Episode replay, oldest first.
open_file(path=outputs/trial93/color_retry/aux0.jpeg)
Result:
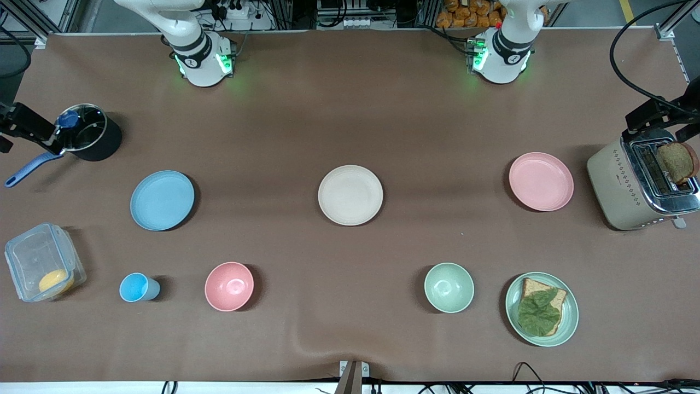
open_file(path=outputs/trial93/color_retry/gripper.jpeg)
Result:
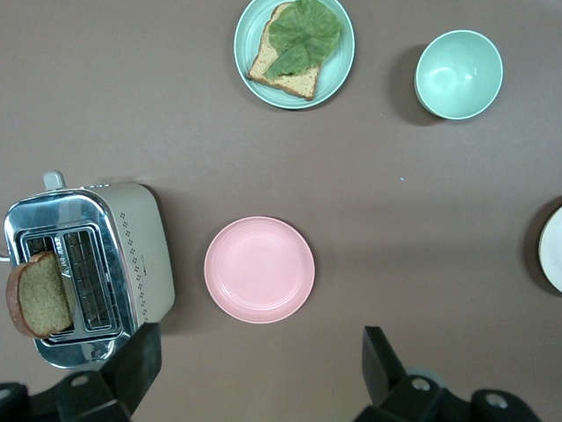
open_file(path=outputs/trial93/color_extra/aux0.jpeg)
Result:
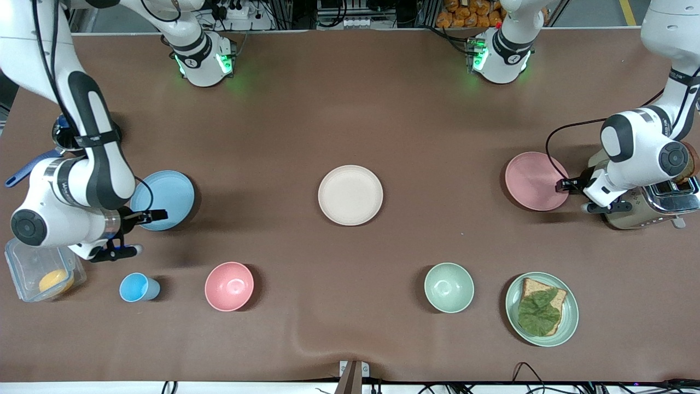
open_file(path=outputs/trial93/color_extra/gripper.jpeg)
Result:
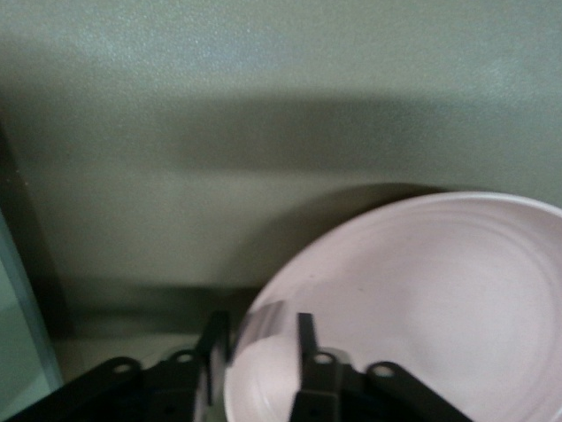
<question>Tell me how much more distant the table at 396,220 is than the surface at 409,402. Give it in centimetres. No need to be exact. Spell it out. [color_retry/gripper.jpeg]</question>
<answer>Fifty-three centimetres.</answer>
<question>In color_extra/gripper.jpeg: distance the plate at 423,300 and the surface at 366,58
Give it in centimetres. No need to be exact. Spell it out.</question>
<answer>Eleven centimetres.</answer>
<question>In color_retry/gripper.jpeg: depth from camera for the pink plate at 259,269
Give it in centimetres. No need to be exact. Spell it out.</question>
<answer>Sixty-four centimetres.</answer>
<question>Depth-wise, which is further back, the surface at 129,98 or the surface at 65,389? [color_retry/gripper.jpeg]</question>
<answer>The surface at 129,98.</answer>
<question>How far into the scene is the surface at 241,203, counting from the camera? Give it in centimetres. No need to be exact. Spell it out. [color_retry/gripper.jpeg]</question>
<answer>Sixty-three centimetres.</answer>
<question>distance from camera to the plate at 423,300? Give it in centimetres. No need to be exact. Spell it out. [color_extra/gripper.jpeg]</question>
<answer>Sixteen centimetres.</answer>
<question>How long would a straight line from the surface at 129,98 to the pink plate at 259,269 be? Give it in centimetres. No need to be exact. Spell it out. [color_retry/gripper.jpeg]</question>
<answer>Thirty-nine centimetres.</answer>
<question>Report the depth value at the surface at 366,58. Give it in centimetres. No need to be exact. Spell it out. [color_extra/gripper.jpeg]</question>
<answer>Fourteen centimetres.</answer>
